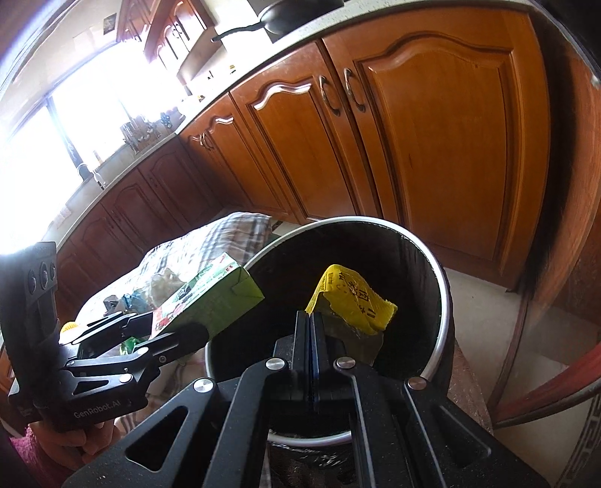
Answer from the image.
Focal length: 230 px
Measured from the camera, the spot at pixel column 287, row 201 is 101.4 centimeters away.
From the camera's viewpoint, the closer of the spot at pixel column 355, row 386 and the spot at pixel column 292, row 87 is the spot at pixel column 355, row 386.
As the crow flies, the spot at pixel column 465, row 125 to the spot at pixel column 475, row 319 is 51.5 centimeters.
From the lens, the spot at pixel column 474, row 382 is about 28.9 centimeters away.
Measured from the camera, the spot at pixel column 475, row 319 is 51.9 centimeters away.
Looking at the spot at pixel column 315, row 376 and the spot at pixel column 465, row 125, the one further back is the spot at pixel column 465, row 125.
Going straight from the spot at pixel column 315, row 376 to the spot at pixel column 355, row 386 covers 1.6 centimeters.
